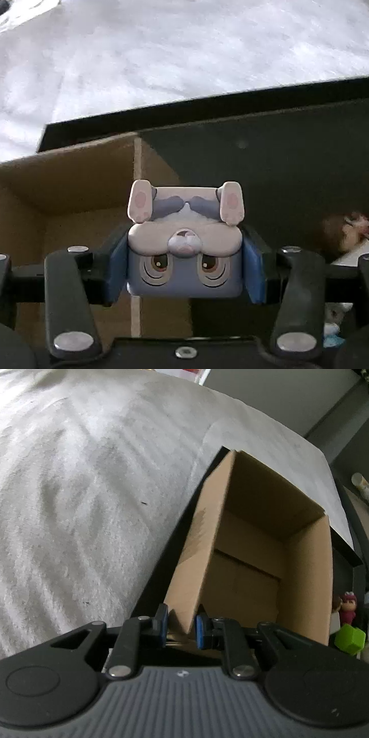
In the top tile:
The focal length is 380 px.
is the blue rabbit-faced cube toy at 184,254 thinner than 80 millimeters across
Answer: Yes.
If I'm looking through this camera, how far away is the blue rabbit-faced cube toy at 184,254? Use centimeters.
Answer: ~11.2 centimeters.
